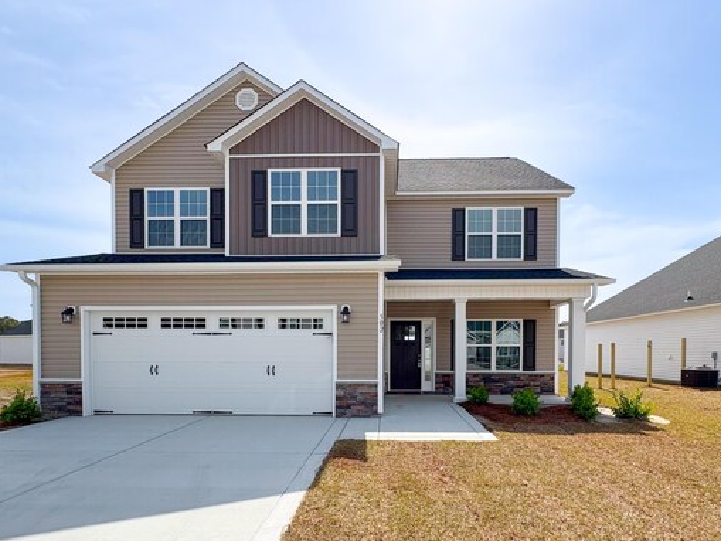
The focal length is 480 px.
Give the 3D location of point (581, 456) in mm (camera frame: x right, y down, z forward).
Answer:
(3373, 2841, 7296)

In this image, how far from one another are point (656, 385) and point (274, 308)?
16.0 m

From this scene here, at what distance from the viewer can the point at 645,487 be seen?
5842mm

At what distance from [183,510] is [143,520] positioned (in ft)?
1.31

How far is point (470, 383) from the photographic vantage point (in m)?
14.0

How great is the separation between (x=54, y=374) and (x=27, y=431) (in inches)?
71.7

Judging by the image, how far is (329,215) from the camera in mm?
11474

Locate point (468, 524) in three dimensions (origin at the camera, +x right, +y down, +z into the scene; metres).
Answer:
(1.05, 2.48, 4.68)

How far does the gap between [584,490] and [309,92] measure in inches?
379

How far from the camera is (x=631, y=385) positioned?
18580 mm

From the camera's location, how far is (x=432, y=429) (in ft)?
29.8

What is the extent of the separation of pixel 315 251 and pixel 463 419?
5.03 metres

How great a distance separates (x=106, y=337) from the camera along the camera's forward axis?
426 inches

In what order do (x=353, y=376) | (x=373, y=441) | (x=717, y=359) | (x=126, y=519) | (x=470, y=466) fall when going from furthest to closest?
1. (x=717, y=359)
2. (x=353, y=376)
3. (x=373, y=441)
4. (x=470, y=466)
5. (x=126, y=519)

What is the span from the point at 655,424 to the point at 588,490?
545 cm

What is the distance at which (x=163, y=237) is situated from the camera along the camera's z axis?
12.7 metres

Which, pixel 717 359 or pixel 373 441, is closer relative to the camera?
pixel 373 441

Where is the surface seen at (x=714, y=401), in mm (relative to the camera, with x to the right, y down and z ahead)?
(10073, 3722, 13567)

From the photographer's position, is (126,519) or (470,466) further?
(470,466)

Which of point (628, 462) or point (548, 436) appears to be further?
point (548, 436)

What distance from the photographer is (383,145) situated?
1125 centimetres

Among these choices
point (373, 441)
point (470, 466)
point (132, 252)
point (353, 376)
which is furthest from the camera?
point (132, 252)

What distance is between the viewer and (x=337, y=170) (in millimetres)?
11472
